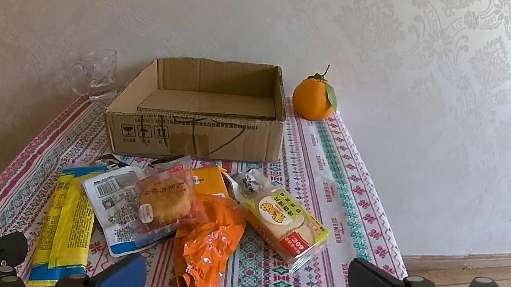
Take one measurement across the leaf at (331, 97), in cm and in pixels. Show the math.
True size ≈ 5.3 cm
Opposite edges: (327, 83), (336, 110)
Size in the image = √((336 − 327)² + (110 − 83)²) = 28 px
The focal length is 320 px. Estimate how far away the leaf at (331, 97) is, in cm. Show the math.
Distance from the camera = focal length × true size ÷ size in the image = 320 × 5.3 ÷ 28 = 60.6 cm
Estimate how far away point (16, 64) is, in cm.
59.6
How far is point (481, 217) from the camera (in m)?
0.858
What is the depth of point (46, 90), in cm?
64.4
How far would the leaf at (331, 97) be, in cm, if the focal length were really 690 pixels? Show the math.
Distance from the camera = focal length × true size ÷ size in the image = 690 × 5.3 ÷ 28 = 130.6 cm
